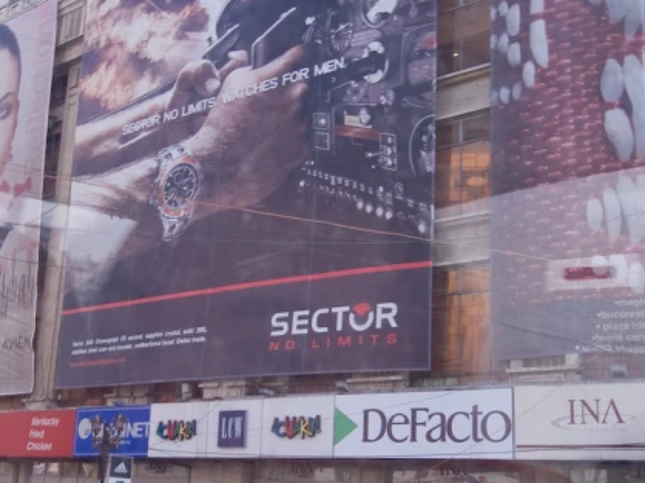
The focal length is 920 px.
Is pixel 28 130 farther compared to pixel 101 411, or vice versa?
pixel 28 130

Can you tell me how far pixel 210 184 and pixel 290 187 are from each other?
12.0 ft

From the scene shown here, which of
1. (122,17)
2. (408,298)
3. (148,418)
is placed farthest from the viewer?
(122,17)

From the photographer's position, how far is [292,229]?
28.0 metres

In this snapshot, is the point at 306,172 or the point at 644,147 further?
the point at 306,172

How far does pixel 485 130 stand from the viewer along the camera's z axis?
26.7 metres

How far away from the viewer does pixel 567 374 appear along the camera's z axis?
2239cm

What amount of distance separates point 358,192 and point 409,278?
320 centimetres

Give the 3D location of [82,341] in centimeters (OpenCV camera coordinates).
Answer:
(-879, 367, 3334)

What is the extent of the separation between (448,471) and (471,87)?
10.9 metres

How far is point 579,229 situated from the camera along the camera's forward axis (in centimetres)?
2292

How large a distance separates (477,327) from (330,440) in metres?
4.97

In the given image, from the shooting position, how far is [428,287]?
24671 mm

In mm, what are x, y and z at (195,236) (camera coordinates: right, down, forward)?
(-4228, -150, 30611)

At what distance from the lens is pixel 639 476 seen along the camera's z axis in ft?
71.4

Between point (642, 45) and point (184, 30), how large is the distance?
656 inches

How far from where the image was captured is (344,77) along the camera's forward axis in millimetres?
28051

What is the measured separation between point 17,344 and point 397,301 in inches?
724

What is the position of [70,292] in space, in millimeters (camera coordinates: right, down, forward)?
(-9497, 1909, 34343)

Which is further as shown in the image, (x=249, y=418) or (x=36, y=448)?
(x=36, y=448)

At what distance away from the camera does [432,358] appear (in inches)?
994

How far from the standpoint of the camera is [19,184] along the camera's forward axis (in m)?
38.3

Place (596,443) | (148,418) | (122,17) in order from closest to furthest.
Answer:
(596,443), (148,418), (122,17)
